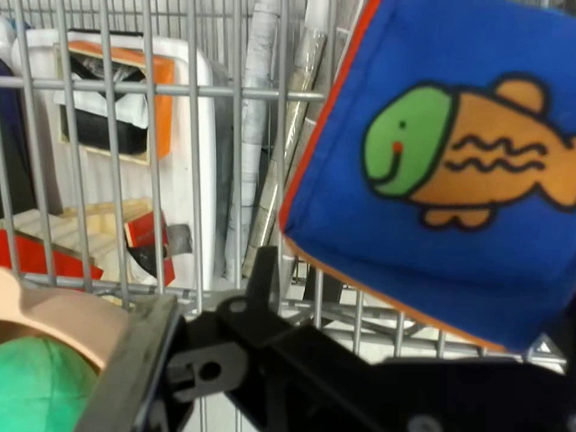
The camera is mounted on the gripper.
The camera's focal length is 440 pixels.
What's the distance from my viewpoint to the spot at pixel (63, 305) in cm? Answer in a sentence. Answer: Its depth is about 19.0 centimeters.
Who's farther from the camera here, the spot at pixel (563, 343) or the spot at pixel (558, 387)? Answer in a sentence. Answer: The more distant is the spot at pixel (563, 343).
how far away is the spot at pixel (382, 98) from the camera in this shot
[cm] Tell me briefly. Answer: Roughly 11.9 centimeters.
how far between the spot at pixel (537, 321) and the spot at pixel (439, 409)
[cm] Tell me briefly. Answer: Close to 6.6 centimeters.
what depth is the spot at pixel (439, 409) at
[cm] Tell me briefly. Answer: About 7.2 centimeters from the camera.
So how far away from us is the spot at pixel (537, 321) in this picture in cm? Tell me briefly. Answer: 12.0 centimeters.
What distance separates the spot at pixel (515, 362) from the camera in cm? Answer in a sentence. Answer: That's 9.2 centimeters.
